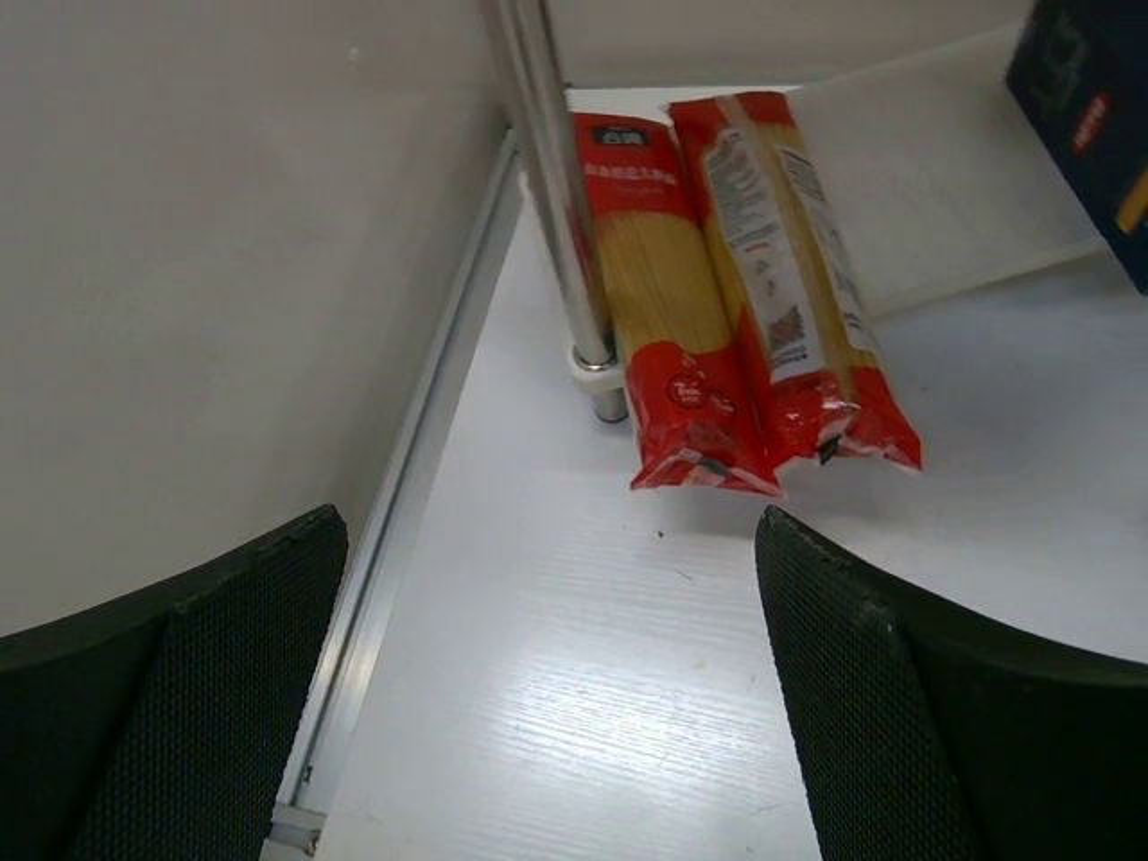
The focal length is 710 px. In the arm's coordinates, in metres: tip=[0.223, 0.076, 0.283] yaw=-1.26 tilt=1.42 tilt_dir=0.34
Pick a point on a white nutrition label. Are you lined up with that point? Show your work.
White nutrition label: pixel (747, 210)
Where the gripper would land if lowered vertically: (645, 724)
Error right in the picture ≈ 0.079 m
Error up in the picture ≈ 0.266 m
Picture right, in the arm's axes = (cos(yaw), sin(yaw)) = (cos(-1.26), sin(-1.26)) = (0.306, -0.952)
Picture up, in the arm's axes = (-sin(yaw), cos(yaw)) = (0.952, 0.306)
Move = error right × picture right + error up × picture up = 0.079 × (0.306, -0.952) + 0.266 × (0.952, 0.306) = (0.277, 0.006) m
New position = tip + move = (0.223, 0.076) + (0.277, 0.006) = (0.500, 0.082) m
Distance to move = √(0.277² + 0.006²) = 0.277 m
Lined up (within 0.02 m)? 0.277 ≥ 0.02, so no
